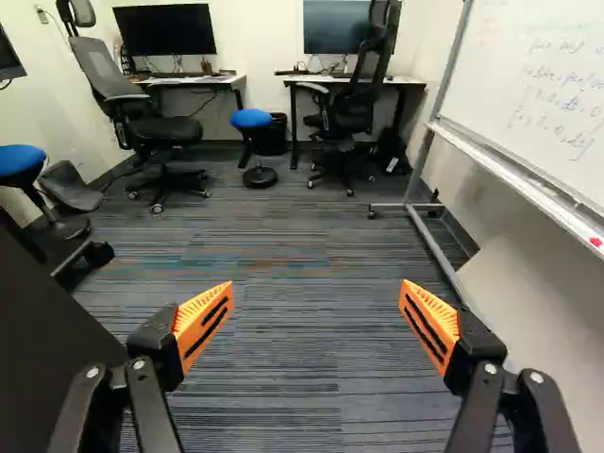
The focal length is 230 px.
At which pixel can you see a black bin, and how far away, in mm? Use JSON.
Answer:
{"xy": [275, 134], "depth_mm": 2464}

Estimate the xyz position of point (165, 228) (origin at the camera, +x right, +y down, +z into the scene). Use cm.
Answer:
(-103.1, -5.4, 159.2)

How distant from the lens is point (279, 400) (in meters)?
0.838

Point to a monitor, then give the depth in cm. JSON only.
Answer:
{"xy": [165, 30], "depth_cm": 187.2}

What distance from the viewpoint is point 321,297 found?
1.181m

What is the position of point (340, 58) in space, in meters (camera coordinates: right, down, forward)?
(0.297, -1.757, 2.190)

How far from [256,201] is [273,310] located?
1043 mm

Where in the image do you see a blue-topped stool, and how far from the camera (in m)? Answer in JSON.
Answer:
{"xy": [252, 118], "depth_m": 1.699}

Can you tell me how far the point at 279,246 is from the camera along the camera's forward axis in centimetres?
147.5

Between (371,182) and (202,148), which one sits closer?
(371,182)

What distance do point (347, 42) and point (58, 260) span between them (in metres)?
2.663

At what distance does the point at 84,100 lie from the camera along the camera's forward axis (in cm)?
184.7

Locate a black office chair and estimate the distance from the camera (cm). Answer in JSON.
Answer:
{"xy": [363, 94], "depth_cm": 156.3}

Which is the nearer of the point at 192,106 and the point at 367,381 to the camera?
the point at 367,381

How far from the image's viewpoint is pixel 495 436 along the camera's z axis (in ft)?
2.473

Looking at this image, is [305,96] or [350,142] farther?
[305,96]

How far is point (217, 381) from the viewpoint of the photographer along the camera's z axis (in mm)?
882

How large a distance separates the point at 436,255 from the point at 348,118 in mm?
1175

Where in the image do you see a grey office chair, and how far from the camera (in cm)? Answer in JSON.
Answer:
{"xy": [107, 71], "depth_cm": 143.0}

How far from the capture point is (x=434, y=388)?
86.9cm

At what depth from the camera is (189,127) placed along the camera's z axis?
1.638 metres

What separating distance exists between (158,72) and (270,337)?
2.811 meters
